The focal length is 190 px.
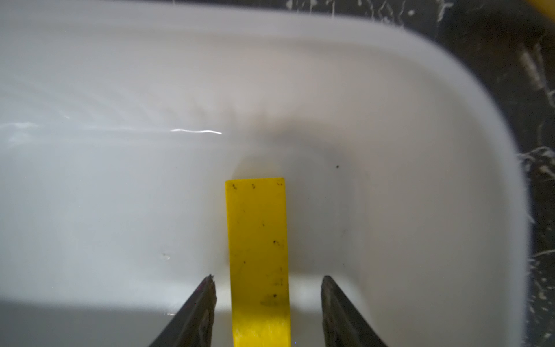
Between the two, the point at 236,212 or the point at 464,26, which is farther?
the point at 464,26

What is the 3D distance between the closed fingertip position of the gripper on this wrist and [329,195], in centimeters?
5.7

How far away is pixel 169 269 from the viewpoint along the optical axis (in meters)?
0.11

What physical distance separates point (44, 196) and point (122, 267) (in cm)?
5.3

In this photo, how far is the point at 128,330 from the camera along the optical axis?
0.11 meters

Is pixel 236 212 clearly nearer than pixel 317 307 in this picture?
Yes

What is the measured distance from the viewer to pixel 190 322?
6.3 centimetres

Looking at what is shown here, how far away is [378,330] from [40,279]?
0.639 feet

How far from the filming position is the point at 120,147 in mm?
104

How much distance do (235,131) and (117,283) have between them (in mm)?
102

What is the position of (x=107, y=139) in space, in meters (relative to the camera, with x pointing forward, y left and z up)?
(0.102, 0.085, 0.018)

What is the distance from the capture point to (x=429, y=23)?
4.62 inches

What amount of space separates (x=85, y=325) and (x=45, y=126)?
10.2 cm

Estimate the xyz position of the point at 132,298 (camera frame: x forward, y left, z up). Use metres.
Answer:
(0.109, 0.076, -0.064)

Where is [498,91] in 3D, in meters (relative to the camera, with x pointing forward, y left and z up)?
(0.120, -0.141, 0.049)

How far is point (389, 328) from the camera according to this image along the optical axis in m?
0.12

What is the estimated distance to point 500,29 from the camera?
0.12 meters

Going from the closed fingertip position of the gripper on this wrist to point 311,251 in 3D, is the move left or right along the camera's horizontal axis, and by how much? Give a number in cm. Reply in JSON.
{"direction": "right", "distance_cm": 2.4}

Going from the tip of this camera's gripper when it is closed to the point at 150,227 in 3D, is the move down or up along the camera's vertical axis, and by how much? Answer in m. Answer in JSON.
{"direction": "up", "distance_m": 0.024}

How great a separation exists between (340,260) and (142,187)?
12.0cm

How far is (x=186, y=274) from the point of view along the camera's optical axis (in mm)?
110

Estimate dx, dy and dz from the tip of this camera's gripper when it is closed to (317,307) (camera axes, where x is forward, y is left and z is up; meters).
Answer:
(0.021, -0.028, -0.023)

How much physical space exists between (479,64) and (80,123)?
0.753ft

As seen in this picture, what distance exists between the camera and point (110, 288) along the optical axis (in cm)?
10.8
